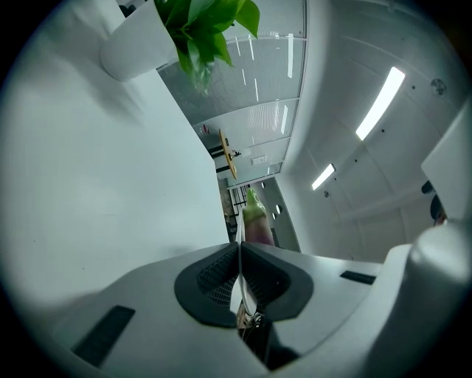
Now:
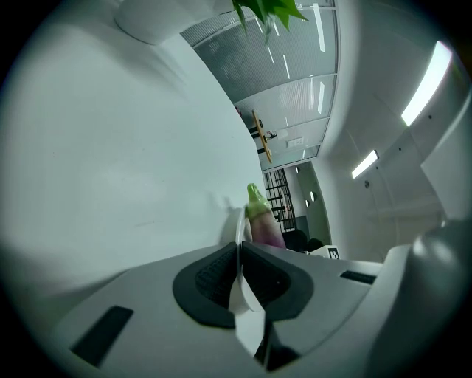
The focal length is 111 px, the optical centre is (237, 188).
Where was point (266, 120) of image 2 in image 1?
[234, 139]
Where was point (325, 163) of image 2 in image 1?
[288, 178]
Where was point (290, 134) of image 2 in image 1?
[253, 153]
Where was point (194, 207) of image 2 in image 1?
[142, 210]
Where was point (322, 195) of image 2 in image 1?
[287, 207]
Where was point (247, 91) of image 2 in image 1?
[217, 110]
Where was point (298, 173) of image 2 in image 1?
[263, 188]
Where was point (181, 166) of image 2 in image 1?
[135, 181]
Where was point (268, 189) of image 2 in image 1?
[235, 204]
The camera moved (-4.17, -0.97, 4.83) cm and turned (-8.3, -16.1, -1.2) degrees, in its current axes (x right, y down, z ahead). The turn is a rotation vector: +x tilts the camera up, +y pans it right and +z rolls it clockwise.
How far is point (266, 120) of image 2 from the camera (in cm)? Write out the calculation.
In image 1: (234, 139)
Lens distortion: too large to triangulate
Estimated depth: about 199.1 cm
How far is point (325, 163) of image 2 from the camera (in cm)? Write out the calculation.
In image 1: (288, 178)
Lens distortion: too large to triangulate
Estimated depth: about 323.2 cm
